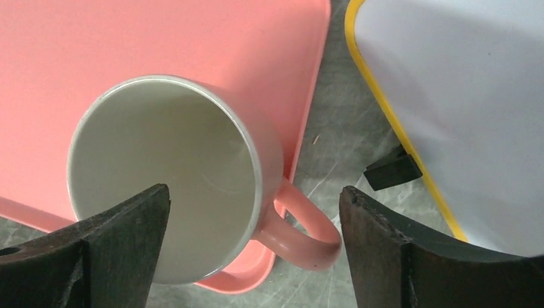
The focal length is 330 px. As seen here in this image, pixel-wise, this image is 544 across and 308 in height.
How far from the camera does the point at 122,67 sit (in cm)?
23.5

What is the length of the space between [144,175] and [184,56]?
96 millimetres

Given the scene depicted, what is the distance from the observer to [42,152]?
0.850 ft

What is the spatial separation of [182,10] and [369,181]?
0.540ft

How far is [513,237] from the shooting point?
0.151m

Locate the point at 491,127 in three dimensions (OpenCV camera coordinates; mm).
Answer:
(88, -11, 133)

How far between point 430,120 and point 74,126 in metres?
0.244

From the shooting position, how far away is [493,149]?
137 millimetres

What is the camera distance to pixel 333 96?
0.211 metres

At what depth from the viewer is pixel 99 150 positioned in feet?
0.474

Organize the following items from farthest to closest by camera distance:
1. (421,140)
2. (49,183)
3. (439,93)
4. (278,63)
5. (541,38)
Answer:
(49,183) > (278,63) > (421,140) > (439,93) > (541,38)

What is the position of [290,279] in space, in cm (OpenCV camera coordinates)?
(1.3, 8.7, 23.2)

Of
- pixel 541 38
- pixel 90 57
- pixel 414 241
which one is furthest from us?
pixel 90 57

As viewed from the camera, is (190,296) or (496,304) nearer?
(496,304)

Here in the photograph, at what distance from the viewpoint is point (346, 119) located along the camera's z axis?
0.692 feet

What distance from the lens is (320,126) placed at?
0.215m

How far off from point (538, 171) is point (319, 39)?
13.0 cm

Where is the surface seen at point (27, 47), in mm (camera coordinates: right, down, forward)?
(-190, -82, 250)

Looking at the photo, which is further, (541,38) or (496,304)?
(541,38)

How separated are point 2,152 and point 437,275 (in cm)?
32.6

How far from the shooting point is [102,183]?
147 mm

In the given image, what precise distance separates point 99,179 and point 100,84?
12.3 cm

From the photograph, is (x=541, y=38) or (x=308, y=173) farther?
(x=308, y=173)
